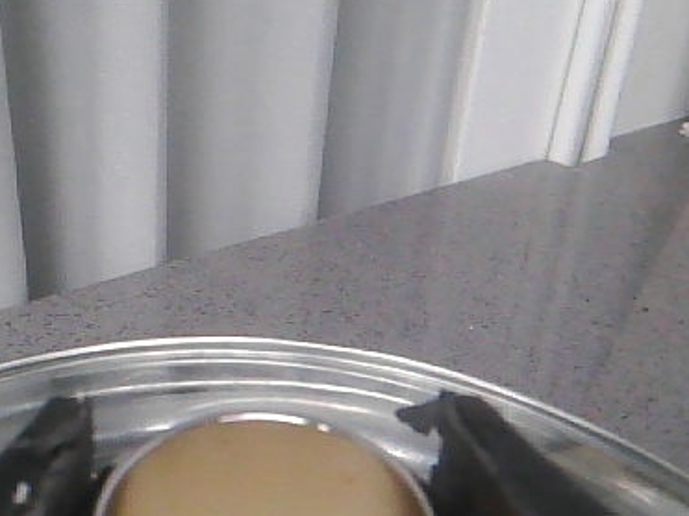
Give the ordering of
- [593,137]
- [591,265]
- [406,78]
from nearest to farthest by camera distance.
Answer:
[591,265], [406,78], [593,137]

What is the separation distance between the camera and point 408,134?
70.2 centimetres

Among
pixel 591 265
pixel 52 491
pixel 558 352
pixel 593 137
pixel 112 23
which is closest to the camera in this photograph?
pixel 52 491

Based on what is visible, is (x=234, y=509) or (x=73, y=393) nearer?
(x=234, y=509)

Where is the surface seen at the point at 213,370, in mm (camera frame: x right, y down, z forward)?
(-33, 29, 228)

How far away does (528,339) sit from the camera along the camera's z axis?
1.735ft

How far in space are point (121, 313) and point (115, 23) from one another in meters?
0.16

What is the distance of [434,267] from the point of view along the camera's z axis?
23.44 inches

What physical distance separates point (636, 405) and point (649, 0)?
43.1cm

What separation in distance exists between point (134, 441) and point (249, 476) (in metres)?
0.11

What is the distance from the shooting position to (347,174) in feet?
2.24

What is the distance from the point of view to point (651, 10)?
81.9cm

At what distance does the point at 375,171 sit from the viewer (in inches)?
27.50

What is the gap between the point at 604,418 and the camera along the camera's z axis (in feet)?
1.54

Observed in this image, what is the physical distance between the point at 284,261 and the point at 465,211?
6.46 inches

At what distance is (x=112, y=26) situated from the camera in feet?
1.55

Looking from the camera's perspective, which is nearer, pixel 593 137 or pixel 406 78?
pixel 406 78

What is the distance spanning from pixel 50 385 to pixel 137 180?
1.030ft

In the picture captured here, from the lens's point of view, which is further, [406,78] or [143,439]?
[406,78]

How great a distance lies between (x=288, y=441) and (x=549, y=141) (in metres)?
0.72

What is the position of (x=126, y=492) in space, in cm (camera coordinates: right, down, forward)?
(-2.4, 2.6, 10.0)

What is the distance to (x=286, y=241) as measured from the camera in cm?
60.7

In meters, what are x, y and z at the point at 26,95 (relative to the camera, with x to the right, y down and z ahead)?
(-0.171, -0.088, 0.481)
